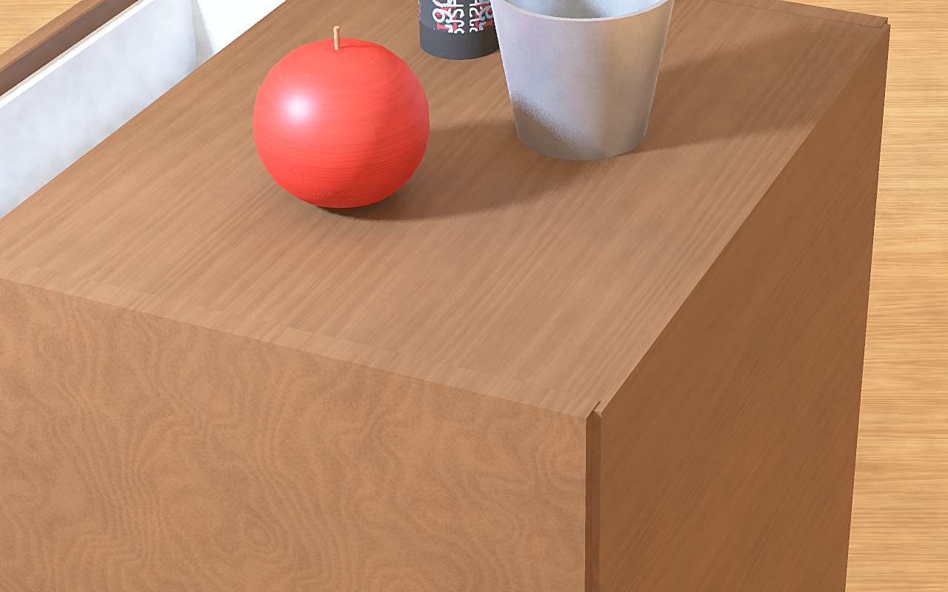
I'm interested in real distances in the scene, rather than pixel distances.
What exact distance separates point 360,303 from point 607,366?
4.48 inches

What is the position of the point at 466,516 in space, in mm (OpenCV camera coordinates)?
(-3, 90, 946)

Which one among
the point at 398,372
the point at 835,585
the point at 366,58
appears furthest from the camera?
the point at 835,585

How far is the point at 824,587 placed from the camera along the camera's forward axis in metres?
1.340

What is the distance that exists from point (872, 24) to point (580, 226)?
26.3cm

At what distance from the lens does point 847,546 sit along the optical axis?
1375 millimetres

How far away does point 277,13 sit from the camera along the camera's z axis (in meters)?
1.231

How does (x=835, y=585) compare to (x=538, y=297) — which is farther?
(x=835, y=585)

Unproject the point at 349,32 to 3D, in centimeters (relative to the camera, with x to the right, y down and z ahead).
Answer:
(-6.5, -13.7, 120.9)

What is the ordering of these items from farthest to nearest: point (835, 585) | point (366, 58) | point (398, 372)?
point (835, 585) → point (366, 58) → point (398, 372)

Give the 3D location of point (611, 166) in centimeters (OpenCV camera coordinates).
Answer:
(6.4, -6.0, 107.5)

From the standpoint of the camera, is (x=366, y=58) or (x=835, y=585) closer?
(x=366, y=58)

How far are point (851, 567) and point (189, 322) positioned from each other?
75.6 centimetres

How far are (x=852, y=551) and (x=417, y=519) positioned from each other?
715mm

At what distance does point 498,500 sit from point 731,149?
0.242 metres

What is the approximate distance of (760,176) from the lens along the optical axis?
1064mm

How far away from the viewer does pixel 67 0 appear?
2454mm

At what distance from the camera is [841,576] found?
1.377 metres

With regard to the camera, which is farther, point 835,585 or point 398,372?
point 835,585

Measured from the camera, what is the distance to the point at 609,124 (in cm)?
107.0

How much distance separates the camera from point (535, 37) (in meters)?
1.044

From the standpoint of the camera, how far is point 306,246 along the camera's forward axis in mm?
1016

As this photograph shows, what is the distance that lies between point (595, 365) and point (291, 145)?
17.6 cm
